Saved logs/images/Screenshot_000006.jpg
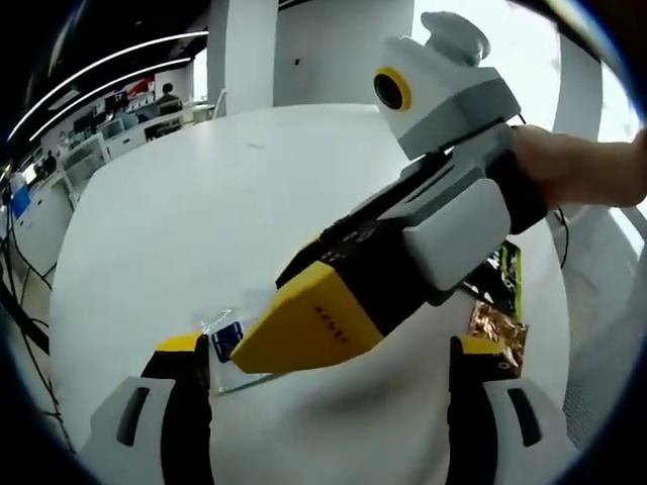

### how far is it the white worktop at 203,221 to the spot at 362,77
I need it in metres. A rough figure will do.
2.87 metres

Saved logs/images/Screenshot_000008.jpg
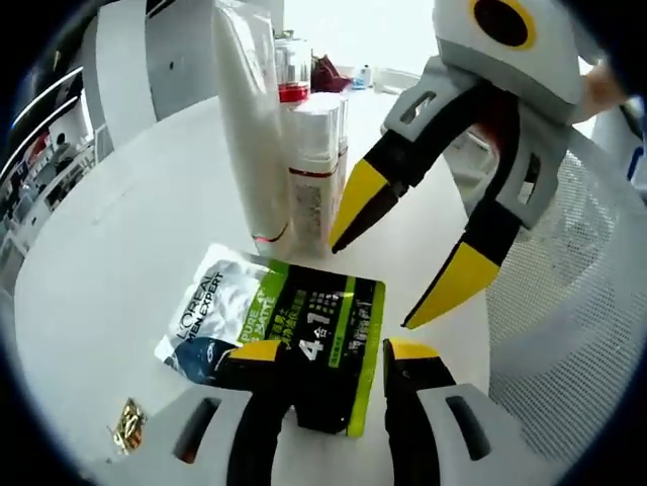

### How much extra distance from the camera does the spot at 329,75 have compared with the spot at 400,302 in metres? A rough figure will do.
0.60 metres

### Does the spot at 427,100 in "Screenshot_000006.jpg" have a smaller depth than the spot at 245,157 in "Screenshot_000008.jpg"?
yes

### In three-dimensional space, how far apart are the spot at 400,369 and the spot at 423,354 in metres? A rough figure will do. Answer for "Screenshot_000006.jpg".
0.02 metres

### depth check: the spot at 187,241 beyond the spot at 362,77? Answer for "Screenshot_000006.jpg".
no

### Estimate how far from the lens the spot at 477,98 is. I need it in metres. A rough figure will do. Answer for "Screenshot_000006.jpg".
0.05 metres

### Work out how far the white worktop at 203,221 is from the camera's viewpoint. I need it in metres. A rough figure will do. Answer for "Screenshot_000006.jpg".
0.20 metres

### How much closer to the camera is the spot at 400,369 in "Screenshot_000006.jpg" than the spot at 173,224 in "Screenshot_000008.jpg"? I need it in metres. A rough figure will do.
0.10 metres

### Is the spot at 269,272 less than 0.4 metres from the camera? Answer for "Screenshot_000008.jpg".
yes

